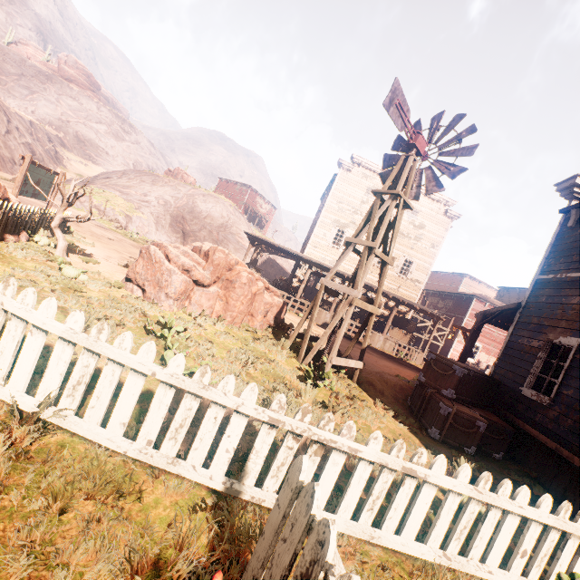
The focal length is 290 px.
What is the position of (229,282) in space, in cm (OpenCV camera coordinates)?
(-182, -23, 878)

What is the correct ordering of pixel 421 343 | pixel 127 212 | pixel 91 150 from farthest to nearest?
pixel 91 150
pixel 127 212
pixel 421 343

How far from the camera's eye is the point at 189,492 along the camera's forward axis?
254 cm

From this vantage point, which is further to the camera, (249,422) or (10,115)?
(10,115)

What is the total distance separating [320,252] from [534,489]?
18.8 metres

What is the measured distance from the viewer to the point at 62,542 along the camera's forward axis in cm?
185

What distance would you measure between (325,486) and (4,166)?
134ft

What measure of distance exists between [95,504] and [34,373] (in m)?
1.97

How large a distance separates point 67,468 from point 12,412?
2.96ft

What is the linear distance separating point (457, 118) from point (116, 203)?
29.1m

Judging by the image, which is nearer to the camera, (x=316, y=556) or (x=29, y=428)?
(x=316, y=556)

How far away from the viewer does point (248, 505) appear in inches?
108

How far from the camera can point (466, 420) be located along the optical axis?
21.5ft

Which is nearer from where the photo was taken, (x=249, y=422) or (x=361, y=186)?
(x=249, y=422)

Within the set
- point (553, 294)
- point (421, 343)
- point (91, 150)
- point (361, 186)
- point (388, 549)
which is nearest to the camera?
point (388, 549)

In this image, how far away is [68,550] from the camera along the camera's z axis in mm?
1781

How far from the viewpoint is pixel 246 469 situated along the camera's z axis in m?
2.67

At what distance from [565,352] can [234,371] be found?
10.00 meters

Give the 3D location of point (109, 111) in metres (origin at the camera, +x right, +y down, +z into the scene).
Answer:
(-37.66, -37.28, 60.41)

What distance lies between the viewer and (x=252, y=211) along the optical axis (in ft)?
180

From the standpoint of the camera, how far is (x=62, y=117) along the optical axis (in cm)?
5262

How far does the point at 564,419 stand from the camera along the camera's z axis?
6.22m

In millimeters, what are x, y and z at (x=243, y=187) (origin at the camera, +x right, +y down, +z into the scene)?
(-8505, -18743, 52844)
